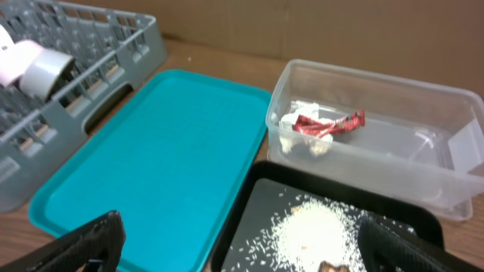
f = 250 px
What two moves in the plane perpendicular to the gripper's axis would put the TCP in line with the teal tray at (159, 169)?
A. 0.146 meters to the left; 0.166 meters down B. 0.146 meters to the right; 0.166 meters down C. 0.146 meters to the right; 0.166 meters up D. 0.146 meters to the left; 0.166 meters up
A
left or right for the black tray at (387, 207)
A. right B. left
A
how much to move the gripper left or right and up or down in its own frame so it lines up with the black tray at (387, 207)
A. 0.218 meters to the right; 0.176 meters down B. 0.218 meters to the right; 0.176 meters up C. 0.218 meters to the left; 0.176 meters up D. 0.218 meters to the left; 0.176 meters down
A
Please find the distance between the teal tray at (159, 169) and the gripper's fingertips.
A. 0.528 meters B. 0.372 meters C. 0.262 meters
B
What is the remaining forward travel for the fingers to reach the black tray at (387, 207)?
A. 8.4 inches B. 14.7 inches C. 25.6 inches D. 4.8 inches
A
